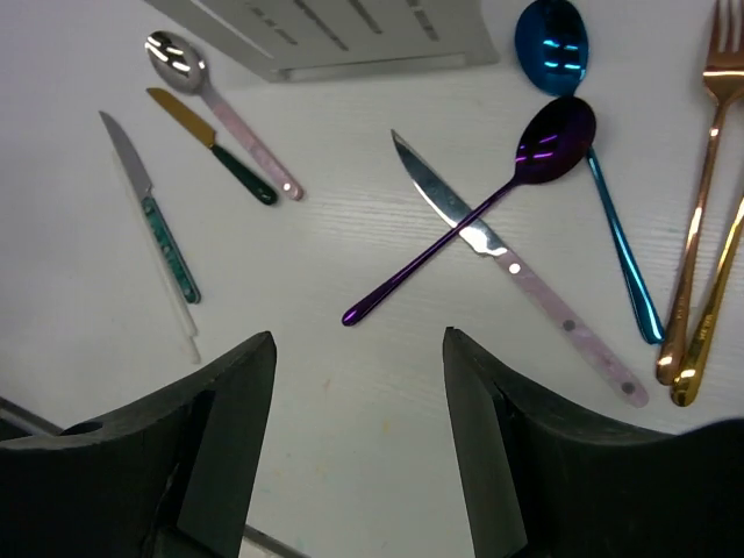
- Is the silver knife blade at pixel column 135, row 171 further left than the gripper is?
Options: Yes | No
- Yes
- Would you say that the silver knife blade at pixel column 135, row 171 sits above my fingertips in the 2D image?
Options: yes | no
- yes
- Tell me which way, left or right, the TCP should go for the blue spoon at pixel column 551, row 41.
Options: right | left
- right
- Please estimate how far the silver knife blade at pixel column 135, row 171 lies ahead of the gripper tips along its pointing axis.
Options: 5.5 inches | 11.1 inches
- 11.1 inches
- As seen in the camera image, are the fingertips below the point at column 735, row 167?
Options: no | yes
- yes
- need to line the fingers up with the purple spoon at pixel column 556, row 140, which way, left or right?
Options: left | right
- right
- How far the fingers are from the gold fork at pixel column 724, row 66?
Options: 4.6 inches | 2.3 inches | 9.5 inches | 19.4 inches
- 9.5 inches
